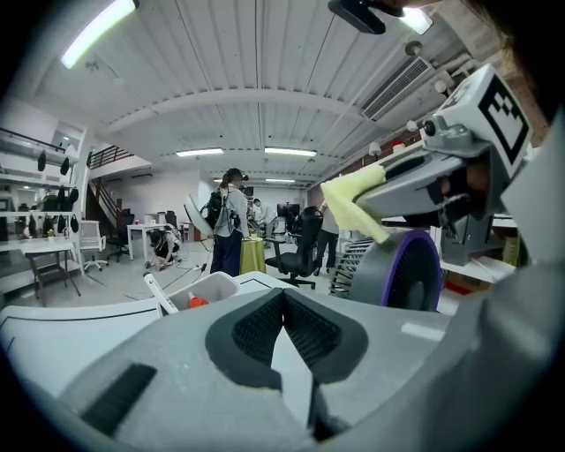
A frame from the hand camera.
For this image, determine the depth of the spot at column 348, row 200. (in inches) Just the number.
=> 4.9
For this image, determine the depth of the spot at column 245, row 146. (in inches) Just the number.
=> 131.9
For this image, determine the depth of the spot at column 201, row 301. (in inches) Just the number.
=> 4.8
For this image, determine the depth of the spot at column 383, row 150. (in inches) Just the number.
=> 85.0
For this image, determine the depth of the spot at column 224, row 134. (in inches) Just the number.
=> 105.3
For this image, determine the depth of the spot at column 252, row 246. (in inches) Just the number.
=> 64.5
